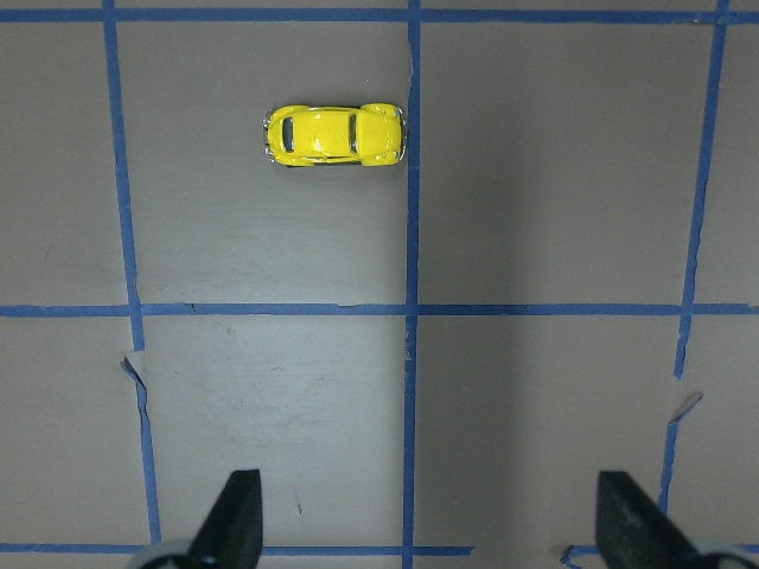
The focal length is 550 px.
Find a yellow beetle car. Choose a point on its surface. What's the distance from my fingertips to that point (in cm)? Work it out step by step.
Where the fingertips would meet: pixel (425, 483), depth ≈ 16.0 cm
Yellow beetle car: pixel (304, 135), depth ≈ 41.9 cm
Ahead = object depth - fingertip depth = 41.9 - 16.0 = 25.9 cm
Right of the fingertips ≈ -7.3 cm
Down from the fingertips ≈ -17.1 cm
Distance = √(ahead² + right² + down²) = √(25.9² + (-7.3)² + (-17.1)²) = 31.9 cm
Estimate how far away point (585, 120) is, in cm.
44.7
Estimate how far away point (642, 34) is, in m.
0.434
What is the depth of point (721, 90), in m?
0.443
